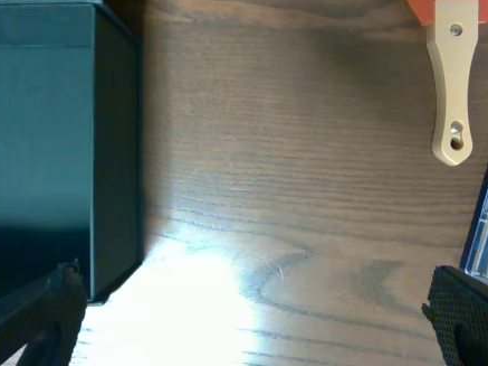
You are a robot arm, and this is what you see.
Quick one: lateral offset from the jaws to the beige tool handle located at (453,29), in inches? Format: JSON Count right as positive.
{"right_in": 6.0}

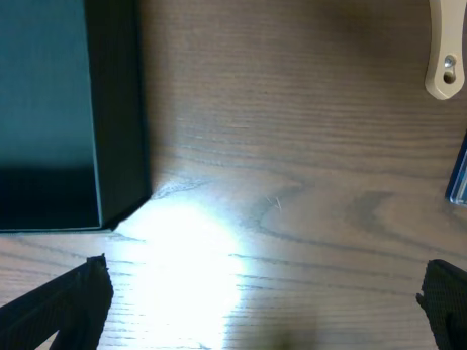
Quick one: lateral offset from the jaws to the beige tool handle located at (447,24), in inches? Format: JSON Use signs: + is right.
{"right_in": 5.5}

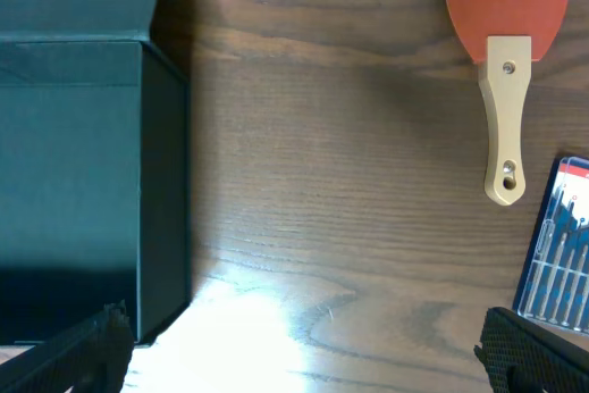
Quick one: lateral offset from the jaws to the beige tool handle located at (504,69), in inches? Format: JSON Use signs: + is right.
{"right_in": 6.0}

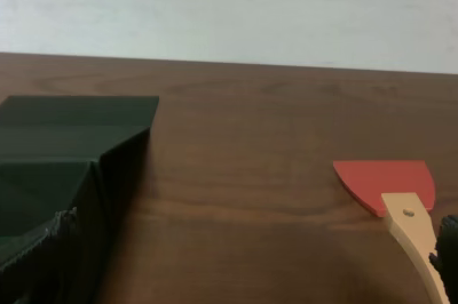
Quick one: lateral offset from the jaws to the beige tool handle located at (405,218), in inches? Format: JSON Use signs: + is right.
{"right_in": 4.9}

